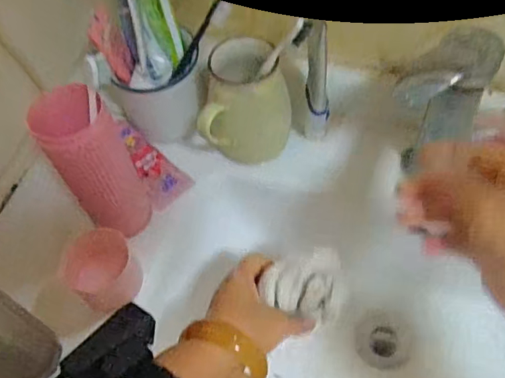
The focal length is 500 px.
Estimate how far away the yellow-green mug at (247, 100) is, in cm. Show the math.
Edges: (243, 37), (243, 164)
Actual size ≈ 12.6 cm
Size in the image = 164 − 37 = 127 px
Depth = focal length × actual size / size in the image = 500 × 12.6 / 127 = 49.6 cm
